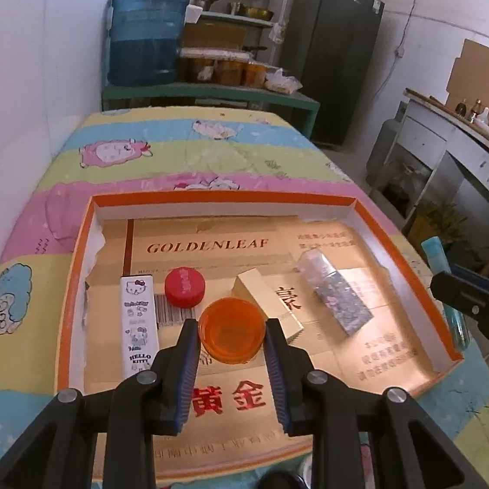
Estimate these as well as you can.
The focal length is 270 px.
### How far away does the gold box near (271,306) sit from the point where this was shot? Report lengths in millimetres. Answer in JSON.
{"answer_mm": 182}

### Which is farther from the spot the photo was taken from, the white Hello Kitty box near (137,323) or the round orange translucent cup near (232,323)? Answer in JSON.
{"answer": "white Hello Kitty box"}

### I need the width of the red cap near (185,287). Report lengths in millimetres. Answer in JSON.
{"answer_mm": 29}

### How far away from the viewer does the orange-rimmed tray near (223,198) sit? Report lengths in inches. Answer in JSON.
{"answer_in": 10.3}

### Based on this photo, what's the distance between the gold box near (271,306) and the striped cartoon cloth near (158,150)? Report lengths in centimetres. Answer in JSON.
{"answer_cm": 31.5}

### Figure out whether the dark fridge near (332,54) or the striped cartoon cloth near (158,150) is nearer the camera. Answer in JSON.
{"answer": "striped cartoon cloth"}

